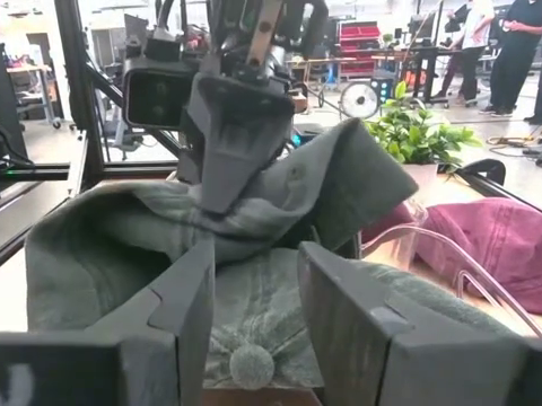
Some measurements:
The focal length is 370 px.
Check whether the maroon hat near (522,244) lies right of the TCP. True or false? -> true
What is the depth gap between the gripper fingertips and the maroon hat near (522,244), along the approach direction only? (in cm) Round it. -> 24 cm or so.
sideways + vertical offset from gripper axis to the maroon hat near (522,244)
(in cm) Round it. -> You'd move 30 cm right and 11 cm down.
